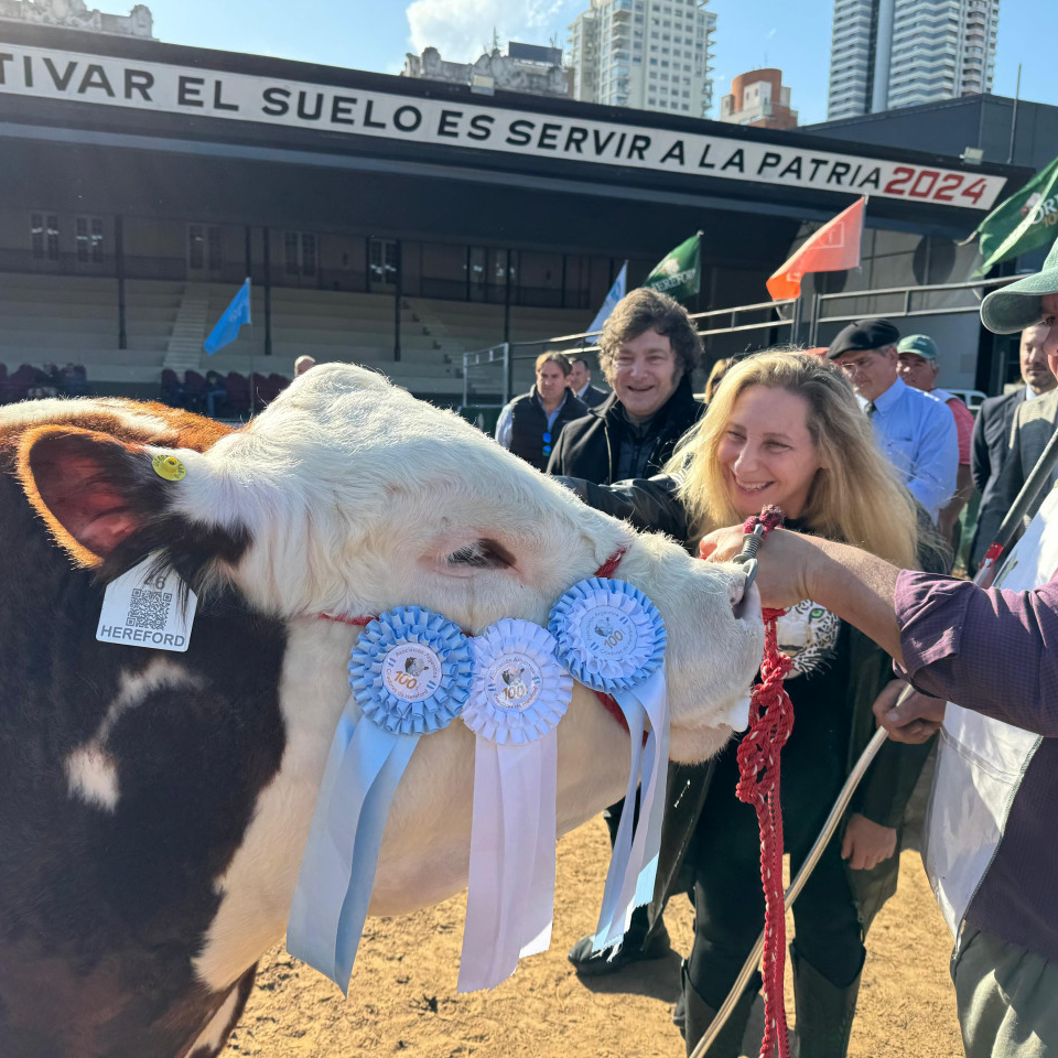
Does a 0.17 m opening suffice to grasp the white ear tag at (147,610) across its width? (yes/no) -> yes
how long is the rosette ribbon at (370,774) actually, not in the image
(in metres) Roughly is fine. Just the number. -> 0.4
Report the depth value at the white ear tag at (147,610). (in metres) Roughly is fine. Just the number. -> 1.2
